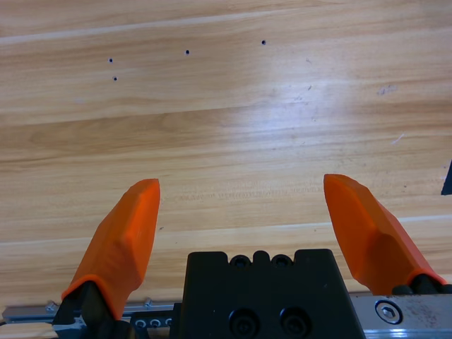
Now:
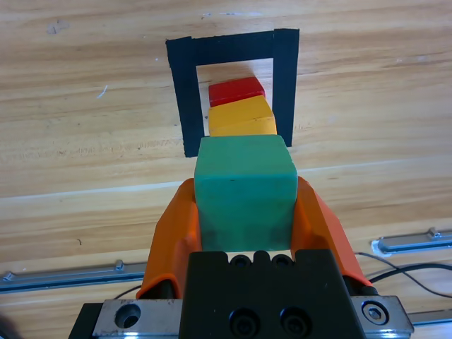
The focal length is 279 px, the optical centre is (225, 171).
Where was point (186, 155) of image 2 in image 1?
[442, 193]
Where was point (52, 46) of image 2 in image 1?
[375, 103]
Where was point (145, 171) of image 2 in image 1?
[400, 206]
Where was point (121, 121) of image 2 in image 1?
[401, 163]
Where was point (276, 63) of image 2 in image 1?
out of view
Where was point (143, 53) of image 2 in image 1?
[444, 109]
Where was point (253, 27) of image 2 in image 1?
out of view
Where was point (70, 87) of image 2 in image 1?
[373, 134]
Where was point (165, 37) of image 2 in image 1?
out of view
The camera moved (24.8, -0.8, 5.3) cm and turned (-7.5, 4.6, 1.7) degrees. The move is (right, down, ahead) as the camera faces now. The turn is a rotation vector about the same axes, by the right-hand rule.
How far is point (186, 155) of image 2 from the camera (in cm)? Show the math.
Match in image 1: (442, 193)
Lens distortion: small
Without the rotation = (442, 193) rotated by (7.5, -4.6, -1.7) degrees = (408, 150)
Parallax in x = 408 - 186 = 222 px
Pixels from centre = 408 - 225 = 183 px
Depth = (focal length · move right - pixels from centre · move ahead) / parallax = (279 · 24.8 - 183 · 5.3) / 222 = (6919.2 - 969.9) / 222 = 5949.3 / 222 = 26.8 cm
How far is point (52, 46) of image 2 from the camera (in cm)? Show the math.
Match in image 1: (375, 103)
Lens distortion: small
Without the rotation = (375, 103) rotated by (7.5, -4.6, -1.7) degrees = (350, 62)
Parallax in x = 350 - 52 = 298 px
Pixels from centre = 350 - 225 = 125 px
Depth = (focal length · move right - pixels from centre · move ahead) / parallax = (279 · 24.8 - 125 · 5.3) / 298 = (6919.2 - 662.5) / 298 = 6256.7 / 298 = 21.0 cm
